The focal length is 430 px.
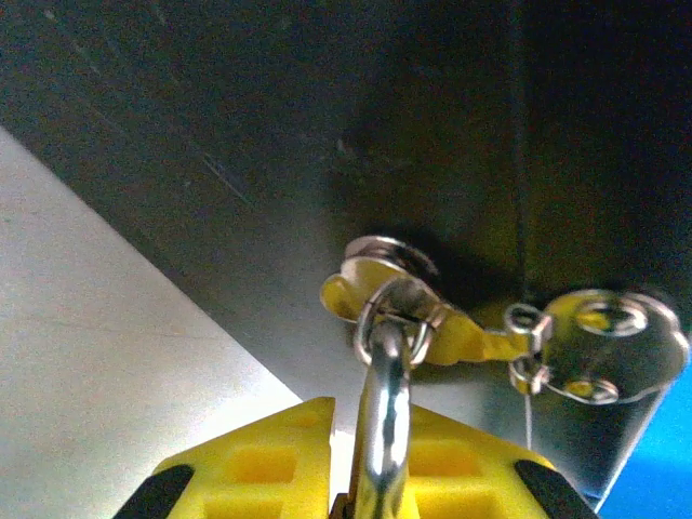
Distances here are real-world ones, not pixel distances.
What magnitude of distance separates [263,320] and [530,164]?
6.6cm

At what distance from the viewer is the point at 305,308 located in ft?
0.273

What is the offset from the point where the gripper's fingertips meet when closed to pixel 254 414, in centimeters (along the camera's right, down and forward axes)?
(-2.8, 0.9, 2.5)

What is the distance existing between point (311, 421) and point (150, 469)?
4.1 cm

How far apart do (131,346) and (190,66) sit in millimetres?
59

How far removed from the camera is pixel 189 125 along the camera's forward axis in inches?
2.10

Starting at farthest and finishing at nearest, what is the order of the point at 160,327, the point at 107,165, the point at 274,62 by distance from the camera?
the point at 160,327, the point at 107,165, the point at 274,62

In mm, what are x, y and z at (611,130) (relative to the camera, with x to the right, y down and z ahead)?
(24, -12, 39)

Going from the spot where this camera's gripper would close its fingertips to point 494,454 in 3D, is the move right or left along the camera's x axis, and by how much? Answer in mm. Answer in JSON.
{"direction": "right", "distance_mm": 21}

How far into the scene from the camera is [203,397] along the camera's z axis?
0.101 meters

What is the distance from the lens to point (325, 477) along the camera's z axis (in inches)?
2.39

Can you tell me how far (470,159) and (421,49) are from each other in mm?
13

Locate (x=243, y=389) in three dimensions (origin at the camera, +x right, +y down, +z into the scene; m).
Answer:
(-0.028, 0.036, 0.114)

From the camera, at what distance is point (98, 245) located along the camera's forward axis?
0.075 metres

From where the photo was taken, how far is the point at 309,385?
0.394 feet

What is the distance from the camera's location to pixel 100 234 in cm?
7.5

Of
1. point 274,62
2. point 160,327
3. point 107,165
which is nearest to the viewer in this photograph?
point 274,62

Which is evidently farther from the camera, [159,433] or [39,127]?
[159,433]

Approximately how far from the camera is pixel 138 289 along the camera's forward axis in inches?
3.26

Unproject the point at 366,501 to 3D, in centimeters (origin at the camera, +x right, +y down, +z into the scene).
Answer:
(0.2, 3.2, 5.5)

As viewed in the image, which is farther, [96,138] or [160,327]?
[160,327]

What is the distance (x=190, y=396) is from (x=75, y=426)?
0.026 metres

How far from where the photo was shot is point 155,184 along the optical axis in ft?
0.214

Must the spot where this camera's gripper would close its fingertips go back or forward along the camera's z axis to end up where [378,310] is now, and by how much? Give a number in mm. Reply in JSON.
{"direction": "back", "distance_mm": 26}

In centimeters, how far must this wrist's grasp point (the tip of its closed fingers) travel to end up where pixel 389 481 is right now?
3.9

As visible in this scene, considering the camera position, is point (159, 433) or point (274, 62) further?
point (159, 433)
